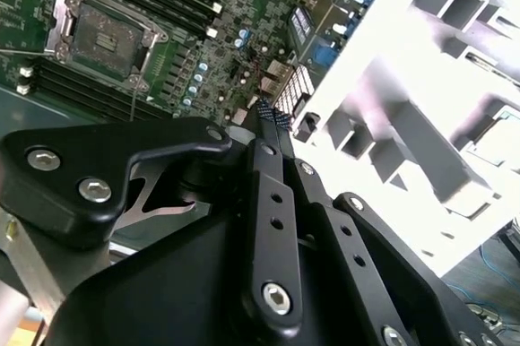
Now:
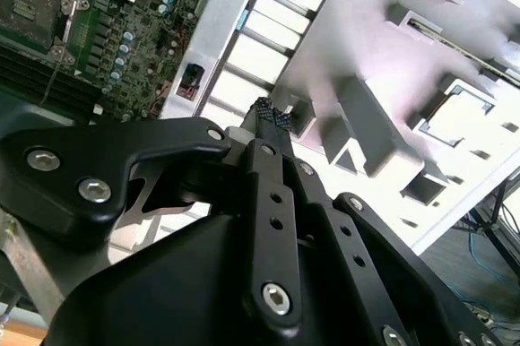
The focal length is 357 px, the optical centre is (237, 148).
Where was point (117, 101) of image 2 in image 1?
hidden
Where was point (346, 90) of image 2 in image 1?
[399, 114]
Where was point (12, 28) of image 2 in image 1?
[93, 58]
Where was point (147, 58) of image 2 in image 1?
[217, 86]
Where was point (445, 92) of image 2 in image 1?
[493, 117]
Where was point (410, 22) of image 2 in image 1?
[467, 56]
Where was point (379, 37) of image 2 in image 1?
[434, 67]
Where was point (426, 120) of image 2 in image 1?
[473, 142]
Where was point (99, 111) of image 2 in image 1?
hidden
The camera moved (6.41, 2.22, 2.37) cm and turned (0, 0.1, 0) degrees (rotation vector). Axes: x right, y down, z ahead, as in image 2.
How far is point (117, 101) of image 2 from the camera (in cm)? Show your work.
Same point in image 1: hidden, so can't triangulate
Estimated depth ~ 35.4 cm
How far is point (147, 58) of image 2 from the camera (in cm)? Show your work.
Same point in image 1: (217, 86)
Lens distortion: small
Corrected for the turn = (217, 86) rotated by (0, -0.1, 0) degrees = (216, 86)
Disparity in x = 216 - 147 = 69 px
Pixels from centre = 216 - 237 = -21 px
Depth = (focal length * move right - pixels from centre * move ahead) / disparity = (357 * 6.41 - (-21) * 2.37) / 69 = (2288.37 - (-49.77)) / 69 = 2338.14 / 69 = 33.9 cm
